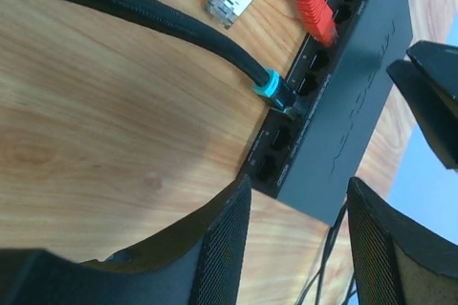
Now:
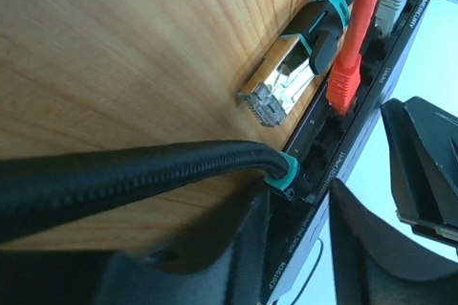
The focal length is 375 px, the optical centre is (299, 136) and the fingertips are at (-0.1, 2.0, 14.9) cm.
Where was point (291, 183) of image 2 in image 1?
[276, 92]
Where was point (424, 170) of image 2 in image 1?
[450, 110]
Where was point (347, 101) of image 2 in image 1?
[322, 29]
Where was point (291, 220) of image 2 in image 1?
[291, 132]
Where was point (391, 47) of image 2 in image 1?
out of view
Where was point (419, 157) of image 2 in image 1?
[440, 98]
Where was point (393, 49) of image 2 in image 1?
out of view
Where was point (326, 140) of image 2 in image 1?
[316, 65]
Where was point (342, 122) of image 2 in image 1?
[328, 52]
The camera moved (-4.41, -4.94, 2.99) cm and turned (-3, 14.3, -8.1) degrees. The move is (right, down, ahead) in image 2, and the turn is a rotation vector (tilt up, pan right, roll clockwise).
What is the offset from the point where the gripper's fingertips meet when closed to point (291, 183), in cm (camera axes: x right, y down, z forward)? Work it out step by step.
Match in image 1: (276, 92)
Lens distortion: small
With the camera's turn undone = (276, 92) rotated by (3, -14.3, 8.1) degrees = (187, 60)
Disparity in y = 60 - 183 = -123 px
Pixels from centre = 60 - 136 = -76 px
Depth = (focal length × move down - pixels from centre × move ahead) / disparity = (375 × (-4.94) - (-76) × 2.99) / (-123) = (-1852.5 - (-227.24)) / (-123) = -1625.26 / (-123) = 13.2 cm
Right of the camera = (x - centre x) × depth / focal length = (291 - 299) × 13.2 / 375 = -0.3 cm
Down from the camera = (y - centre y) × depth / focal length = (183 - 136) × 13.2 / 375 = 1.7 cm
Offset = (right, down, depth) - fingertips = (-0.3, 1.7, 13.2) - (-0.1, 2.0, 14.9) = (-0.2, -0.3, -1.7) cm
Would closing now pinch that exact spot? maybe
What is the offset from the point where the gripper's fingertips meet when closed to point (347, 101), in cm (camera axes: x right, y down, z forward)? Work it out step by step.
Match in image 1: (322, 29)
Lens distortion: small
With the camera's turn undone = (322, 29) rotated by (3, -14.3, 8.1) degrees = (244, 4)
Disparity in x = 244 - 347 = -103 px
Pixels from centre = 244 - 299 = -55 px
Depth = (focal length × move right - pixels from centre × move ahead) / disparity = (375 × (-4.41) - (-55) × 2.99) / (-103) = (-1653.75 - (-164.45)) / (-103) = -1489.3 / (-103) = 14.5 cm
Right of the camera = (x - centre x) × depth / focal length = (347 - 299) × 14.5 / 375 = 1.9 cm
Down from the camera = (y - centre y) × depth / focal length = (101 - 136) × 14.5 / 375 = -1.4 cm
Offset = (right, down, depth) - fingertips = (1.9, -1.4, 14.5) - (-0.1, 2.0, 14.9) = (2.0, -3.4, -0.4) cm
Would closing now pinch that exact spot? no
